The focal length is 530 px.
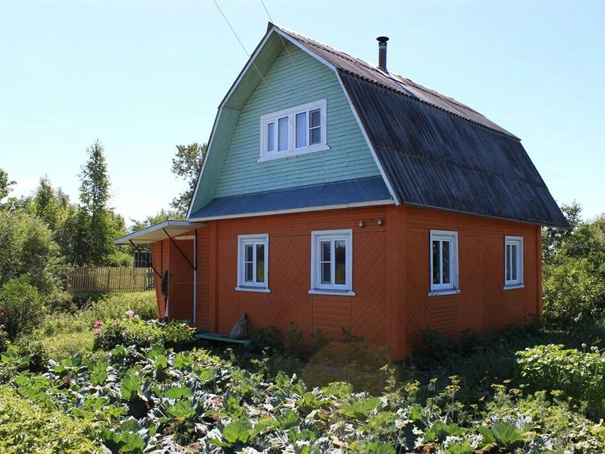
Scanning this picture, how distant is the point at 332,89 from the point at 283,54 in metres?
1.98

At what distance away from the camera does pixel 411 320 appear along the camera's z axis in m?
10.3

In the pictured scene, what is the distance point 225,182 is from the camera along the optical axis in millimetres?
14212

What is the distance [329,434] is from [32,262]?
15804 millimetres

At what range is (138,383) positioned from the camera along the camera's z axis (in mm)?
7531

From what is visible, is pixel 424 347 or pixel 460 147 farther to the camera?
pixel 460 147

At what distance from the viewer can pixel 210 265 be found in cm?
1407

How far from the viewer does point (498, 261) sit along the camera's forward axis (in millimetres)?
13320

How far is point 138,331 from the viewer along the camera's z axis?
10.9 meters

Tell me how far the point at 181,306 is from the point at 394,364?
28.0 ft

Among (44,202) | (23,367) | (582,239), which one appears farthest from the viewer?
(44,202)

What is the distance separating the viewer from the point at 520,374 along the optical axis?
7444 millimetres

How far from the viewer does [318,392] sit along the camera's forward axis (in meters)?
7.23

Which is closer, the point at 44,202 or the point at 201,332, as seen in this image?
the point at 201,332

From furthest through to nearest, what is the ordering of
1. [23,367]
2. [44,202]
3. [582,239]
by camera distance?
[44,202] > [582,239] > [23,367]

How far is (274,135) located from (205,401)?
743cm

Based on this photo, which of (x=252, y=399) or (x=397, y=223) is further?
(x=397, y=223)

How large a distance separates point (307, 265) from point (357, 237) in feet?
4.87

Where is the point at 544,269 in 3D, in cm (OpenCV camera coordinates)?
(804, 141, 1770)

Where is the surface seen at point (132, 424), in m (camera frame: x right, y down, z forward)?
(-1.90, 2.20, 5.95)

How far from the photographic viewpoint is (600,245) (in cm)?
1905

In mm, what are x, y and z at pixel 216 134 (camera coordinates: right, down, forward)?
(-2169, -2348, 13502)

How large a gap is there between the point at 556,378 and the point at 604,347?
486 cm
